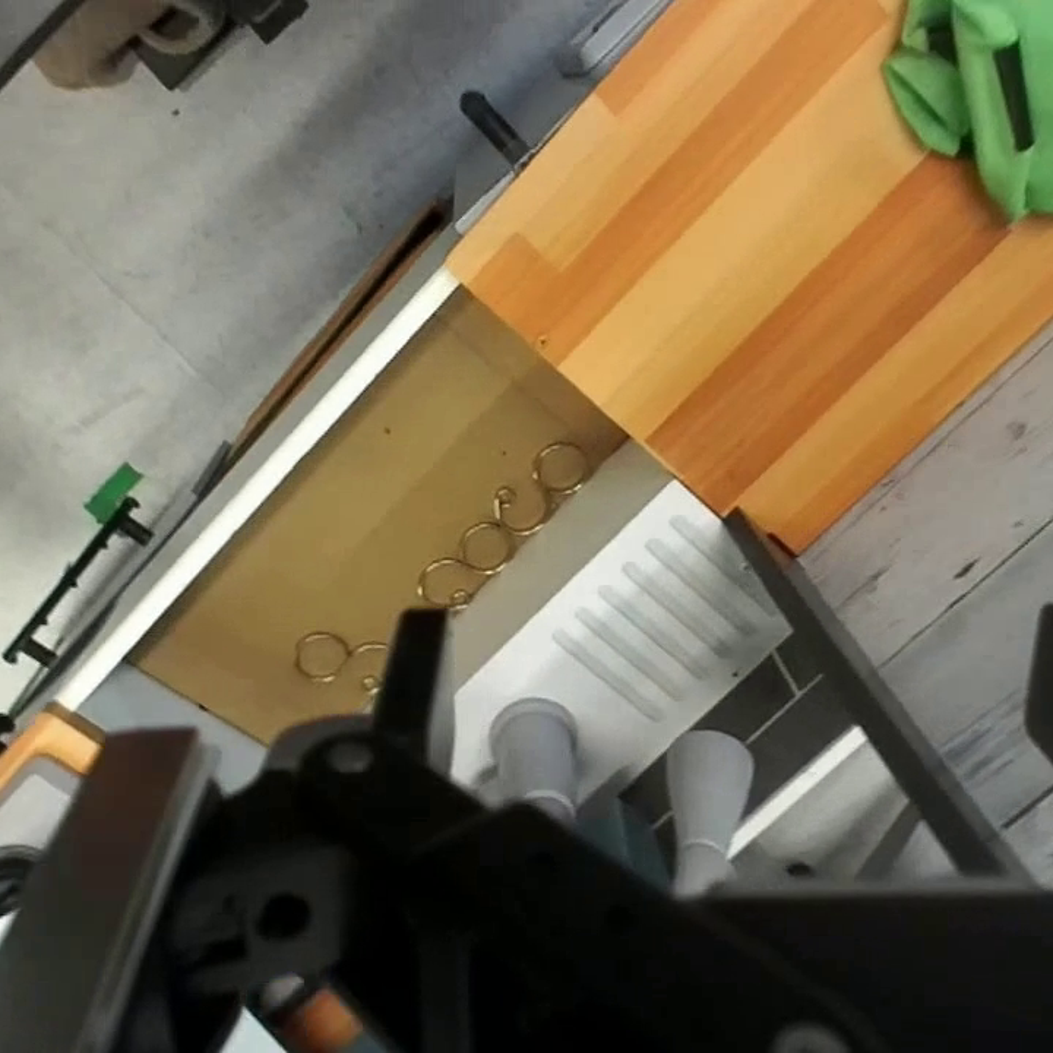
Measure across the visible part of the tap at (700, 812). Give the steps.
True size ≈ 3.7 cm
Endpoints: (672, 812), (743, 812)
Size in the image = 743 - 672 = 71 px
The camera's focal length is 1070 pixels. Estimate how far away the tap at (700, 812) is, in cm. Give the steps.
Depth = focal length · true size / size in the image = 1070 · 3.7 / 71 = 55.8 cm
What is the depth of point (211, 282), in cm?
96.3
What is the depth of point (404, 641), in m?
0.140
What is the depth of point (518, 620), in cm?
60.6
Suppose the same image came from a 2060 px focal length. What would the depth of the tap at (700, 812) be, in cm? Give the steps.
Depth = focal length · true size / size in the image = 2060 · 3.7 / 71 = 107.4 cm
